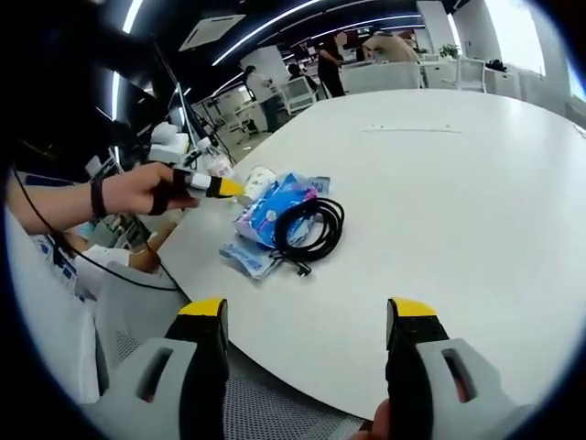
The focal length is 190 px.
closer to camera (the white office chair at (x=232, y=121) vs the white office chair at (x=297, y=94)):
the white office chair at (x=297, y=94)
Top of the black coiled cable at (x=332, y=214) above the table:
26 mm
